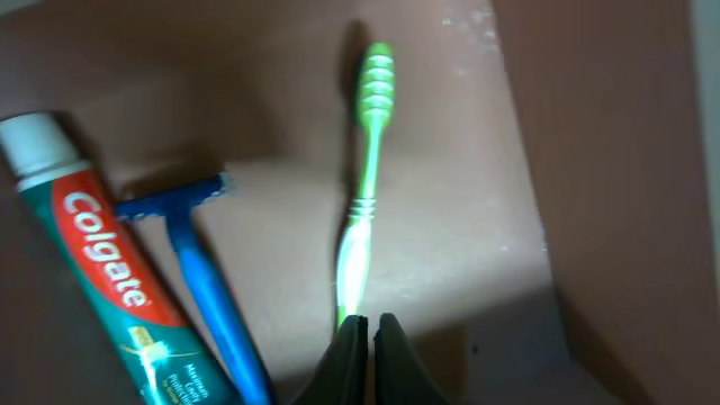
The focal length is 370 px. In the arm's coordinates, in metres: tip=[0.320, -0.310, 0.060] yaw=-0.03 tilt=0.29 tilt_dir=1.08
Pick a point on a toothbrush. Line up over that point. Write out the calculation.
Toothbrush: at (366, 192)
Going straight down, the gripper lands at: (342, 257)
Error right in the image ≈ 0.009 m
Error up in the image ≈ 0.027 m
Image right, in the arm's axes = (cos(yaw), sin(yaw)) = (cos(-0.03), sin(-0.03)) = (1.000, -0.030)
Image up, in the arm's axes = (-sin(yaw), cos(yaw)) = (0.030, 1.000)
Move = error right × image right + error up × image up = 0.009 × (1.000, -0.030) + 0.027 × (0.030, 1.000) = (0.010, 0.027) m
Goal = tip + move = (0.320, -0.310) + (0.010, 0.027) = (0.330, -0.283) m
Length of the move = √(0.010² + 0.027²) = 0.029 m
Lined up before the move (within 0.02 m)? 0.029 ≥ 0.02, so no
